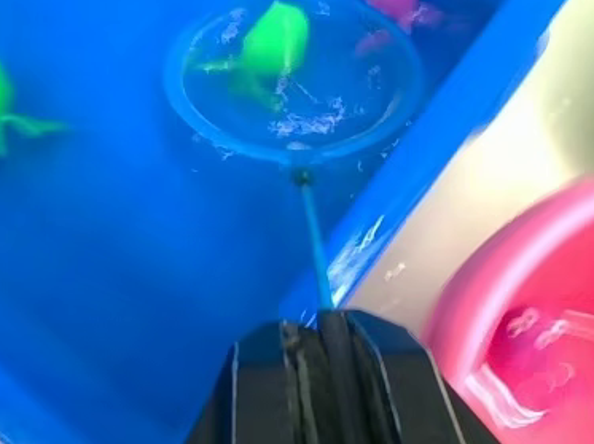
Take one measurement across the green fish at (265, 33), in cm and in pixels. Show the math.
Real size ≈ 3.0 cm
Edge pixels: (237, 91), (281, 2)
Size in the image = sqrt((281 - 237)^2 + (91 - 2)^2) = 99 px
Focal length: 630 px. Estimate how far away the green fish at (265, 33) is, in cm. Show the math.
Depth = focal length * real size / size in the image = 630 * 3.0 / 99 = 19.1 cm
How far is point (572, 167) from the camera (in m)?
0.208
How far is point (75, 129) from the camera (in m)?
0.203
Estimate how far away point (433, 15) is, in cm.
20.9
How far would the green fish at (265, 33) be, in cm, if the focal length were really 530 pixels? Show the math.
Depth = focal length * real size / size in the image = 530 * 3.0 / 99 = 16.1 cm
